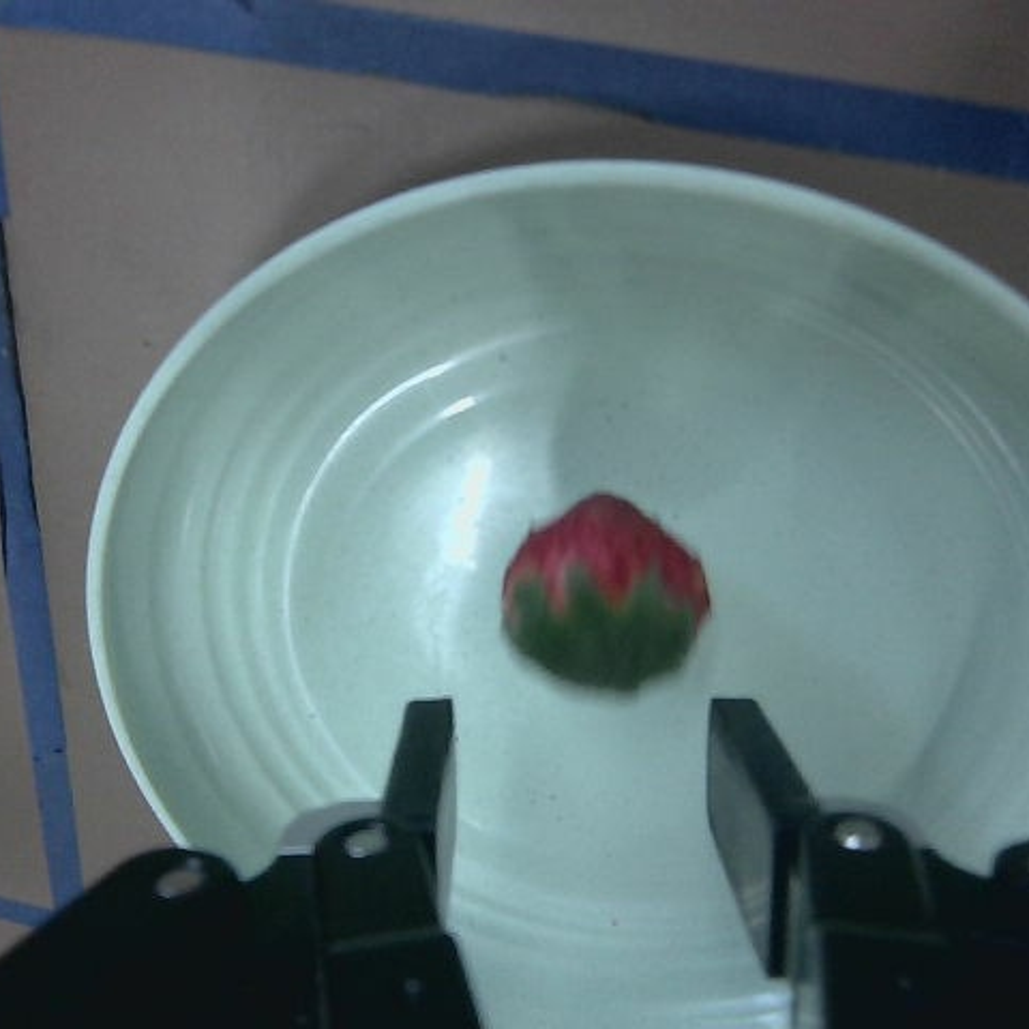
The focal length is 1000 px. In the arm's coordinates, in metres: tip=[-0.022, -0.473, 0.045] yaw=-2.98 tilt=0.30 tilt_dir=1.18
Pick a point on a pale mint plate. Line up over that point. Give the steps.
Pale mint plate: pixel (927, 509)
Going straight down, the gripper lands at: (597, 679)
Error right in the image ≈ 0.053 m
Error up in the image ≈ 0.030 m
Image right, in the arm's axes = (cos(yaw), sin(yaw)) = (cos(-2.98), sin(-2.98)) = (-0.987, -0.161)
Image up, in the arm's axes = (-sin(yaw), cos(yaw)) = (0.161, -0.987)
Move = error right × image right + error up × image up = 0.053 × (-0.987, -0.161) + 0.030 × (0.161, -0.987) = (-0.047, -0.038) m
New position = tip + move = (-0.022, -0.473) + (-0.047, -0.038) = (-0.069, -0.511) m
Distance to move = √((-0.047)² + (-0.038)²) = 0.060 m
Lined up before the move (within 0.02 m)? 0.060 ≥ 0.02, so no
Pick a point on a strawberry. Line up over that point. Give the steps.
Strawberry: pixel (607, 599)
Going straight down, the gripper lands at: (597, 679)
Error right in the image ≈ 0.001 m
Error up in the image ≈ 0.016 m
Image right, in the arm's axes = (cos(yaw), sin(yaw)) = (cos(-2.98), sin(-2.98)) = (-0.987, -0.161)
Image up, in the arm's axes = (-sin(yaw), cos(yaw)) = (0.161, -0.987)
Move = error right × image right + error up × image up = 0.001 × (-0.987, -0.161) + 0.016 × (0.161, -0.987) = (0.002, -0.016) m
New position = tip + move = (-0.022, -0.473) + (0.002, -0.016) = (-0.020, -0.489) m
Distance to move = √(0.002² + (-0.016)²) = 0.016 m
Lined up before the move (within 0.02 m)? 0.016 < 0.02, so yes
